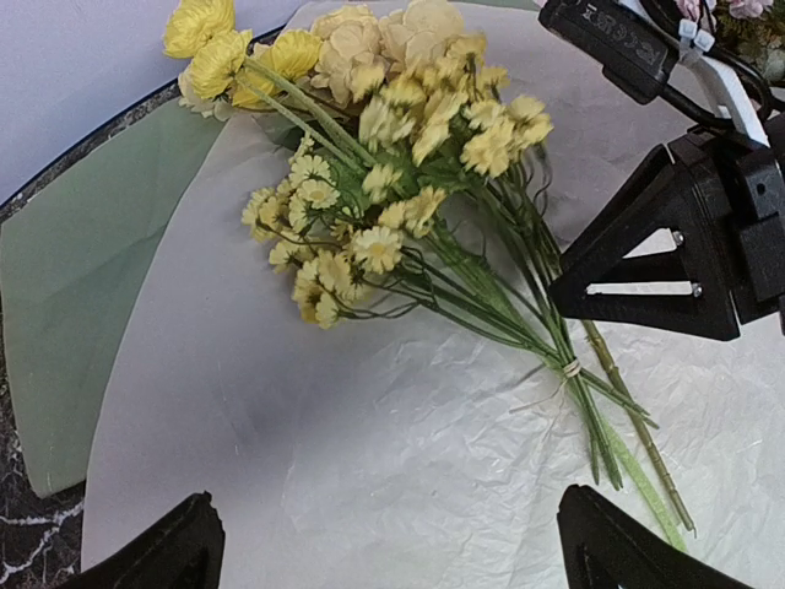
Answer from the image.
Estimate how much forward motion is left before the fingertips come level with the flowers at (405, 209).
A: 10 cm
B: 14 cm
B
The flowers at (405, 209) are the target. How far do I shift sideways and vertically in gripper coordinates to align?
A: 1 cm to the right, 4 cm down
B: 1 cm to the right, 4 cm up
B
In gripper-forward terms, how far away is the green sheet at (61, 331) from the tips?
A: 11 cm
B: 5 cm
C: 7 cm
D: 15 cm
D
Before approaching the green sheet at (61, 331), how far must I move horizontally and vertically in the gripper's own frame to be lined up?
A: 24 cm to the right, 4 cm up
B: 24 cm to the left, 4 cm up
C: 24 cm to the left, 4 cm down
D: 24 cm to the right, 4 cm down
C
